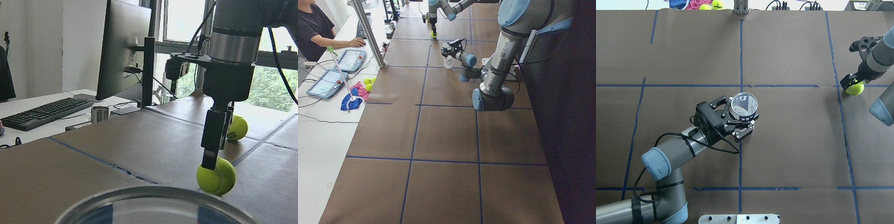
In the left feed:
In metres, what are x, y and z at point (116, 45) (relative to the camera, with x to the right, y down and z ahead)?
(-0.107, -0.220, 1.070)

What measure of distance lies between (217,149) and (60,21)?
2051 millimetres

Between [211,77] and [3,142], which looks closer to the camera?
[211,77]

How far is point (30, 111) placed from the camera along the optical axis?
50.09 inches

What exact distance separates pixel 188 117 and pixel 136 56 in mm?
387

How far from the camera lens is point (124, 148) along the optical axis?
2.504ft

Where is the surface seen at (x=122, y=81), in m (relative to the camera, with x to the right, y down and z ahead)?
(-0.097, -0.113, 1.212)

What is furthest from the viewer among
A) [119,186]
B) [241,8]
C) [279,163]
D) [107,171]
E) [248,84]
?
[279,163]

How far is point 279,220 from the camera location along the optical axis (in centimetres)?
52.8

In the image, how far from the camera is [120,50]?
1.109 m

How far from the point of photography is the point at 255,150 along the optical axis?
0.825 m

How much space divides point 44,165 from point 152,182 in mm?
218

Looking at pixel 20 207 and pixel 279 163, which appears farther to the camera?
pixel 279 163

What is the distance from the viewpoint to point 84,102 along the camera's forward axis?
57.64 inches

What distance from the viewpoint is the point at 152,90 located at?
1.272m

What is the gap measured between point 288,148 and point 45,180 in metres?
0.607

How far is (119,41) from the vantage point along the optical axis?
3.558 ft

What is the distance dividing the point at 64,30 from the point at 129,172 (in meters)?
1.898

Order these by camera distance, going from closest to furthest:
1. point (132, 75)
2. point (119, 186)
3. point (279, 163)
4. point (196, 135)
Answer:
point (119, 186) < point (279, 163) < point (196, 135) < point (132, 75)

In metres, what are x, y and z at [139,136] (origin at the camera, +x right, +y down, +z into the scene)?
(-0.026, 0.064, 0.851)

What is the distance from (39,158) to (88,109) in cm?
75.1

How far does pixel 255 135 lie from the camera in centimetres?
93.5

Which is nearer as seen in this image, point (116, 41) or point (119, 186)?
point (119, 186)
